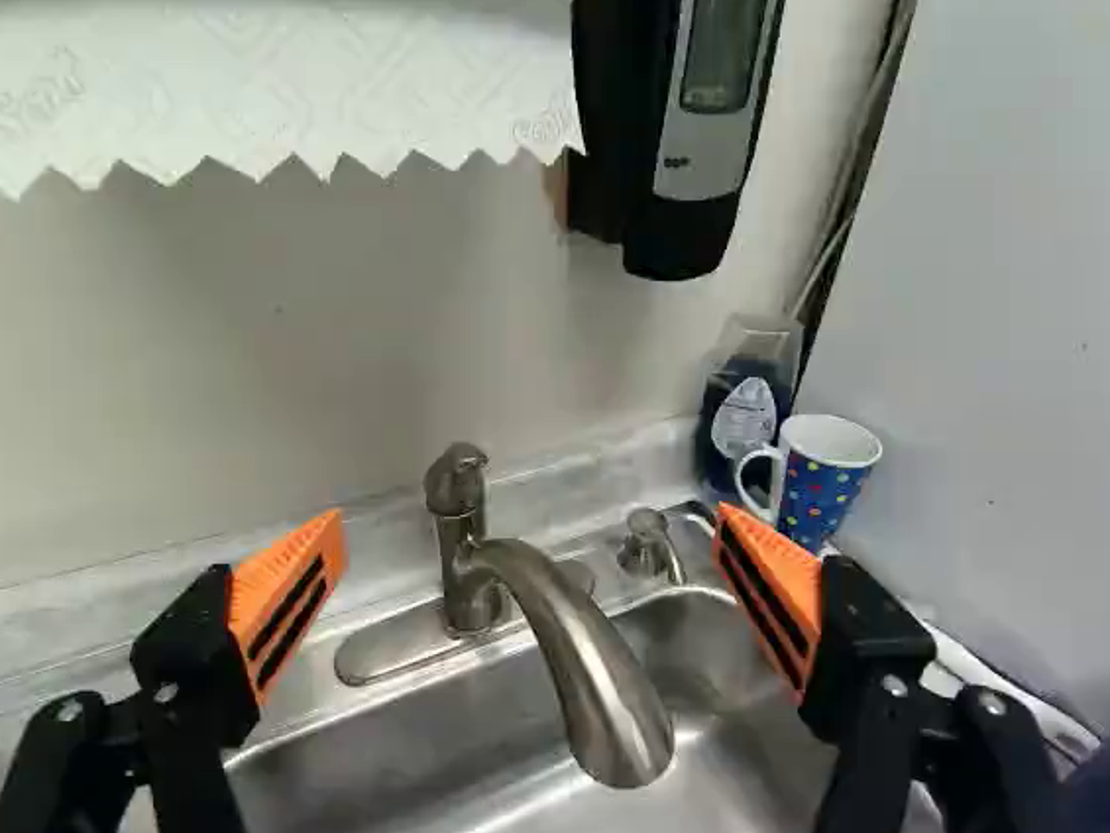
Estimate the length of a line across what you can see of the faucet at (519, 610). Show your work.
True size ≈ 23.6 cm
Edges: (424, 485), (647, 780)
Size in pixels = √((647 − 424)² + (780 − 485)²) = 370 px
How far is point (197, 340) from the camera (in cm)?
35.9
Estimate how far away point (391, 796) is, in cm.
45.7
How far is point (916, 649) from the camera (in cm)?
10.6
